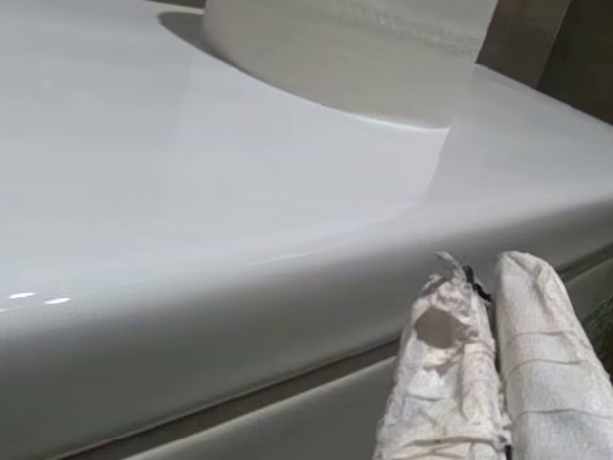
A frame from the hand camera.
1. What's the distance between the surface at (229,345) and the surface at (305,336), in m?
approx. 0.02 m
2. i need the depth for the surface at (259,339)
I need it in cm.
approx. 17 cm
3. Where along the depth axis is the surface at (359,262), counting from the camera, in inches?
approx. 7 in
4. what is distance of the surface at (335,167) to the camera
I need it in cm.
approx. 23 cm
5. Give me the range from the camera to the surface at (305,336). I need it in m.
approx. 0.17 m
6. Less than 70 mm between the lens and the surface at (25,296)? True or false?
false
